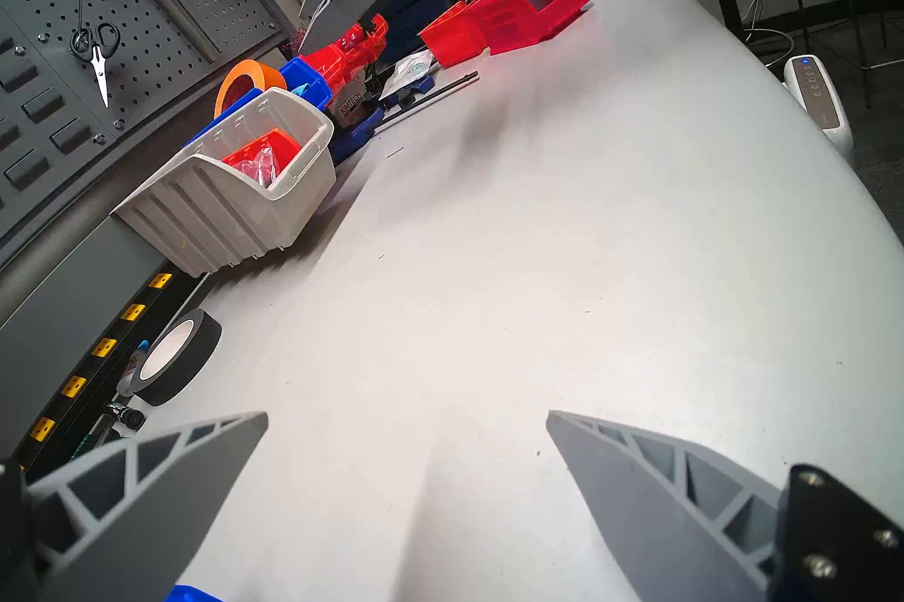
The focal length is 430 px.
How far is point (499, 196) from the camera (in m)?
0.312
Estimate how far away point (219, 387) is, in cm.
35.6
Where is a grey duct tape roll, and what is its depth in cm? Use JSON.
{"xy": [176, 357], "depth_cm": 39.4}
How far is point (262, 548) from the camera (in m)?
0.203
